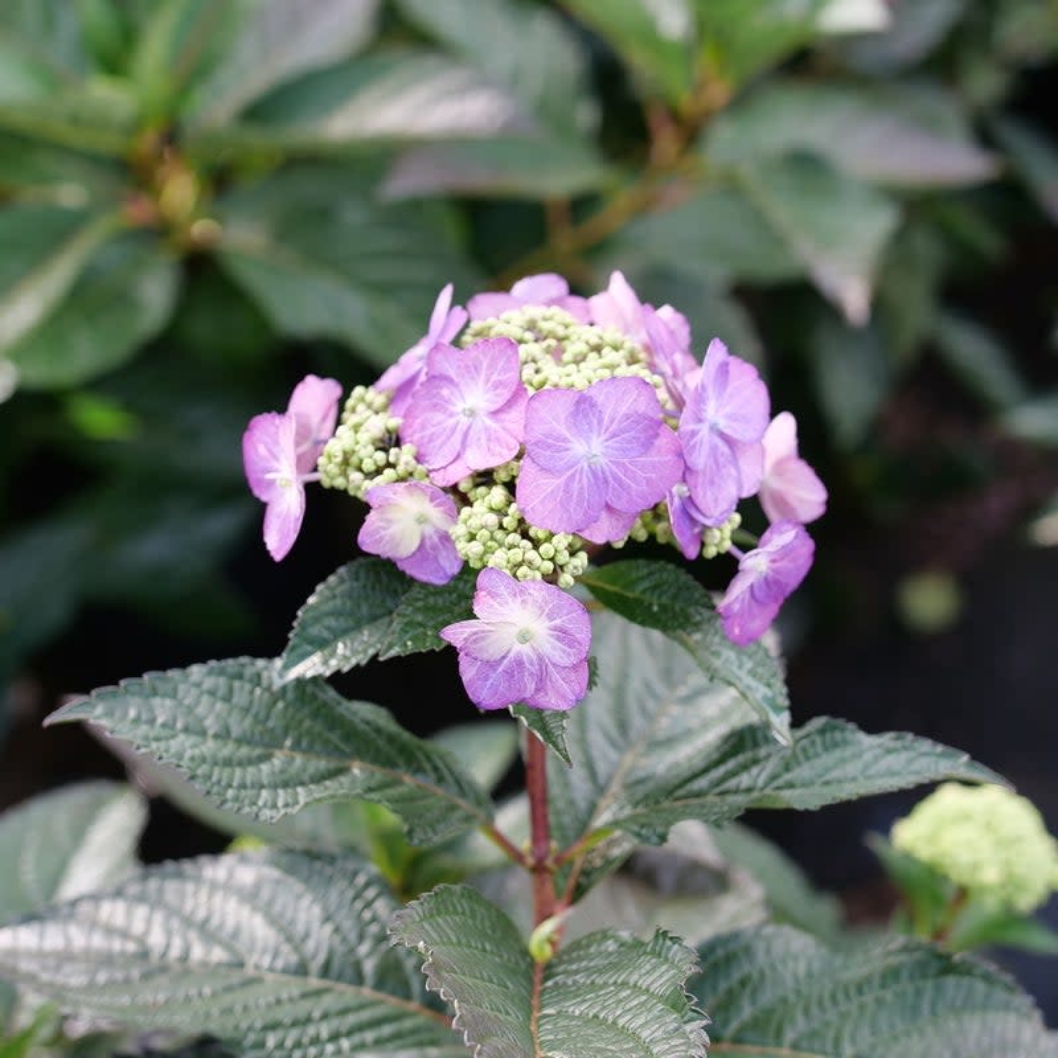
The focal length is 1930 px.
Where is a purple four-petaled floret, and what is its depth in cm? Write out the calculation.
Position in the image: (523, 644)
Edge pixels: (474, 609), (586, 692)
Span in the image = √((586 - 474)² + (692 - 609)²) = 139 px
True span ≈ 2.4 cm
Distance from the camera = focal length · true span / span in the image = 1930 · 2.4 / 139 = 33.3 cm
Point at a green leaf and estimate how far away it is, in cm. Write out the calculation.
Position in the image: (706, 753)
Edge pixels: (571, 745), (1000, 780)
Span in the image = √((1000 - 571)² + (780 - 745)²) = 430 px
True span ≈ 9.1 cm
Distance from the camera = focal length · true span / span in the image = 1930 · 9.1 / 430 = 40.8 cm
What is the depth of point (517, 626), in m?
0.328
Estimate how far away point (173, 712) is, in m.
0.359
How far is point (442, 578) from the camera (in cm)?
34.0
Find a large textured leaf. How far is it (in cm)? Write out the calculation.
Position in the image: (286, 746)
Edge pixels: (72, 702), (488, 802)
Span in the image = √((488 - 72)² + (802 - 702)²) = 428 px
True span ≈ 8.2 cm
Distance from the camera = focal length · true span / span in the image = 1930 · 8.2 / 428 = 37.0 cm
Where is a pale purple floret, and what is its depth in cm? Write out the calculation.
Position in the image: (288, 456)
Edge pixels: (269, 553), (311, 374)
Span in the image = √((311 - 269)² + (553 - 374)²) = 184 px
True span ≈ 3.5 cm
Distance from the camera = focal length · true span / span in the image = 1930 · 3.5 / 184 = 36.7 cm
